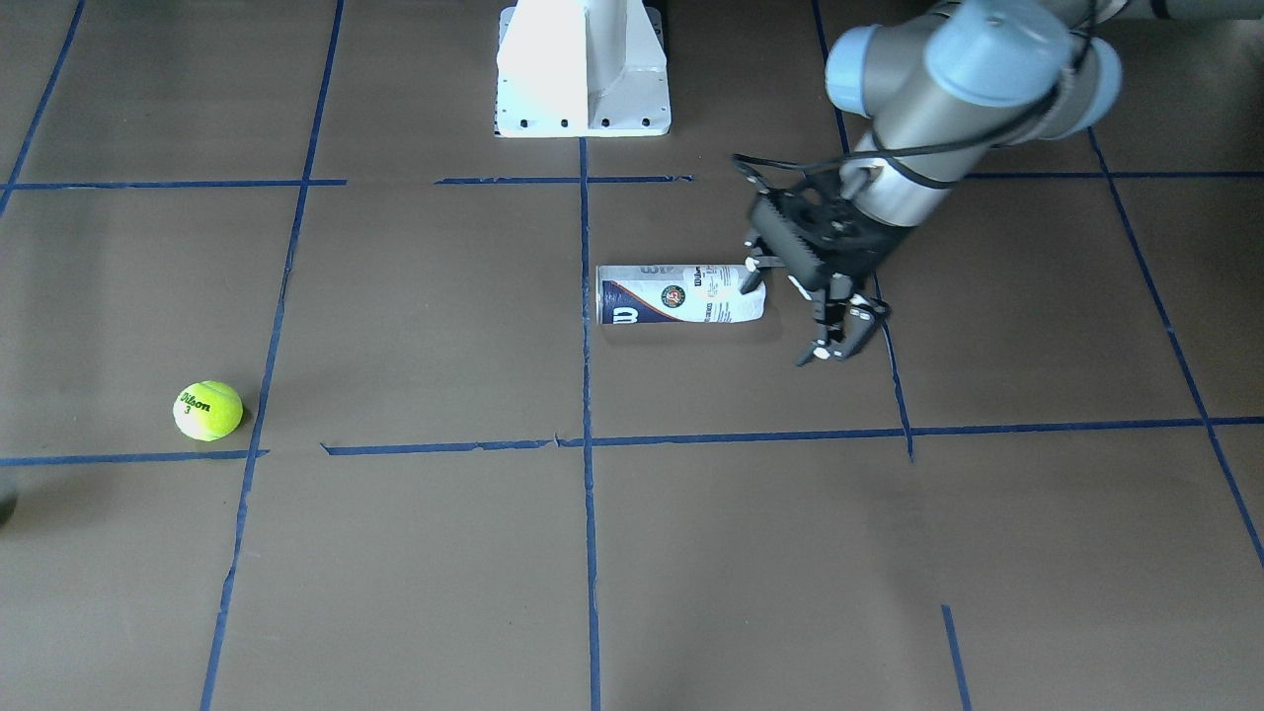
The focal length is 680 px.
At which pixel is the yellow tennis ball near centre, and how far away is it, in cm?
(203, 411), 76.6 cm
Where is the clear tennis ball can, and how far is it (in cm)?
(625, 294), 84.3 cm
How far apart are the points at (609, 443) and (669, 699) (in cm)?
28.8
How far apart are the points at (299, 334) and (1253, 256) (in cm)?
135.0
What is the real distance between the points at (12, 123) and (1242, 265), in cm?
178.6
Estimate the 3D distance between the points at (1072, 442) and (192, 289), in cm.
114.8
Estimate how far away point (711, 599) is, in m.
0.764
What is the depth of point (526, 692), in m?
0.722
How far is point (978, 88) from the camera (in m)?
0.424
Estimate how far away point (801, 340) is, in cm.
90.9
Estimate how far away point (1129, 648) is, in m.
0.758
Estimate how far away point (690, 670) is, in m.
0.732
